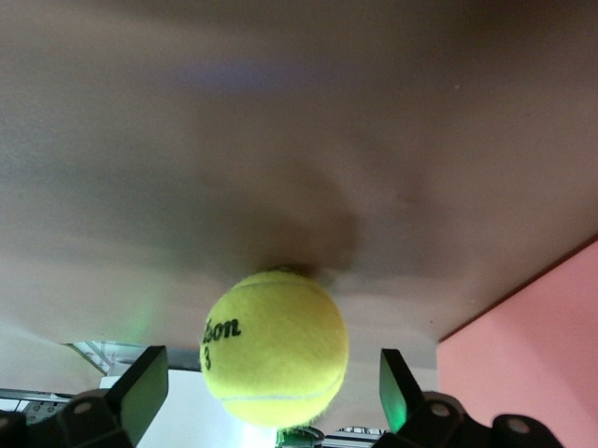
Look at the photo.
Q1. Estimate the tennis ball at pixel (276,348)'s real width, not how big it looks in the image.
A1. 63mm.

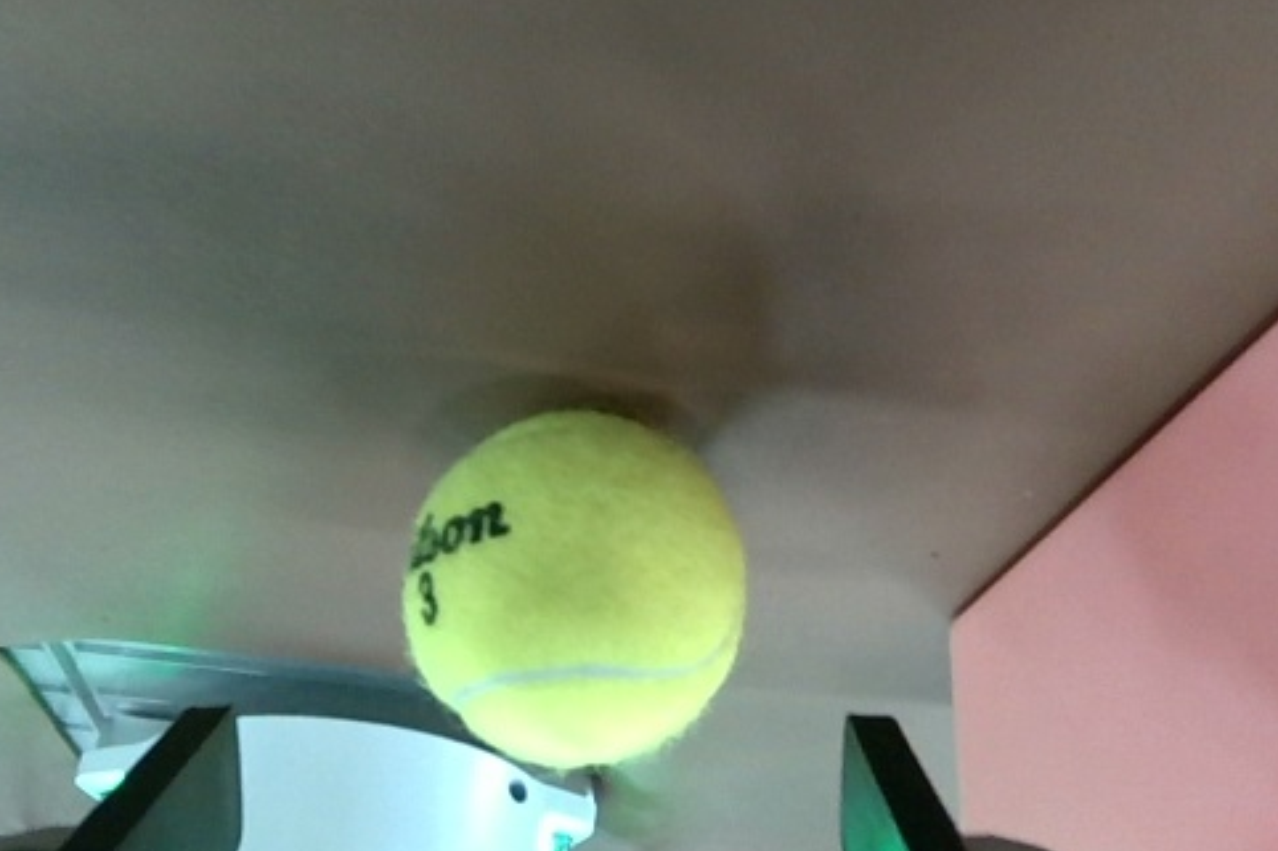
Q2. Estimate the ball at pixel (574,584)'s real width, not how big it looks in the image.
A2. 65mm.

